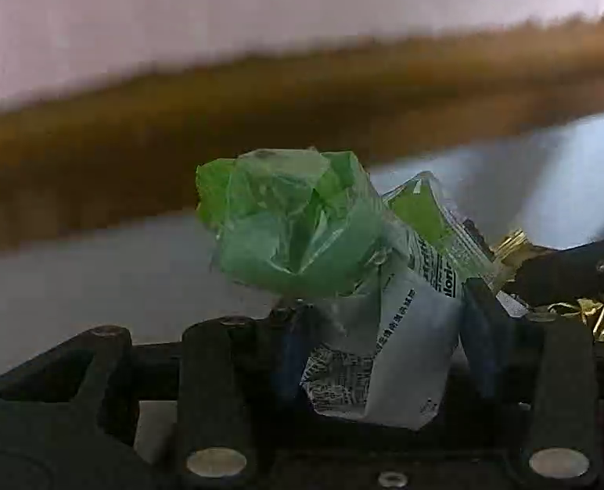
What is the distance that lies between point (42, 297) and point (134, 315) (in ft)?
0.17

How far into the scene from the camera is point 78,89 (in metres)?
0.15

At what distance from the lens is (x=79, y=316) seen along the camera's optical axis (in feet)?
0.87

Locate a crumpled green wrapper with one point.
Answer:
(316, 238)

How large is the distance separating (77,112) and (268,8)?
0.08m

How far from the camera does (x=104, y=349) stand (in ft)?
0.30

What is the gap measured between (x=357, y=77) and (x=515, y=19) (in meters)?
0.08

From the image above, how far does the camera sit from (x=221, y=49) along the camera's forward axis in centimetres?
16.9

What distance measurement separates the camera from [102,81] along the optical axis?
0.509 feet

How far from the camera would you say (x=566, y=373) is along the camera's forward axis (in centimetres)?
7.8

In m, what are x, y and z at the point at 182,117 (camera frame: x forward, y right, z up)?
(0.169, -0.036, 0.037)

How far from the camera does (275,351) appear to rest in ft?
0.34

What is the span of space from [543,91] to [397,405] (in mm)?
192

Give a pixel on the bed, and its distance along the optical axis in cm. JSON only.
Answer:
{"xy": [316, 97], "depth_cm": 18.5}

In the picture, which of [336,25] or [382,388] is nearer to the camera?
[382,388]

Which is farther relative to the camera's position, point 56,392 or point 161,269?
point 161,269

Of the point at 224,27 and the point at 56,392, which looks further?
the point at 224,27

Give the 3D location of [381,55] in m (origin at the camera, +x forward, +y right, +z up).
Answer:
(0.190, 0.026, 0.064)

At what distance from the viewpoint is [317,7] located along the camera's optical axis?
193 mm
